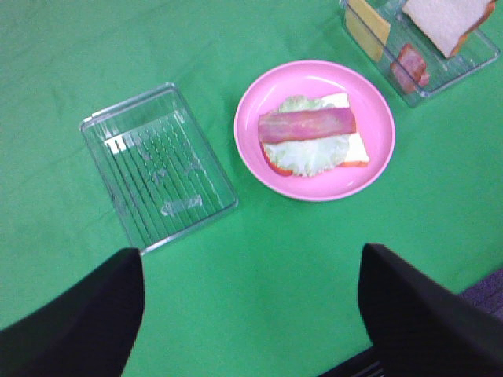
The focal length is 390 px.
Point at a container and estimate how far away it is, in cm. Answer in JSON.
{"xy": [168, 184], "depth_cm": 51.5}
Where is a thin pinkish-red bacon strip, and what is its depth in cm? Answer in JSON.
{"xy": [278, 127], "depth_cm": 51.4}
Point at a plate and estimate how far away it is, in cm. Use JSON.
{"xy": [313, 78], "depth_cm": 55.7}
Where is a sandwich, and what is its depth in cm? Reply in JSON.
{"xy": [310, 137], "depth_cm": 50.9}
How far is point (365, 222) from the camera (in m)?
0.50
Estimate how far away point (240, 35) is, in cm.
60.4
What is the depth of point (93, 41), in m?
0.60
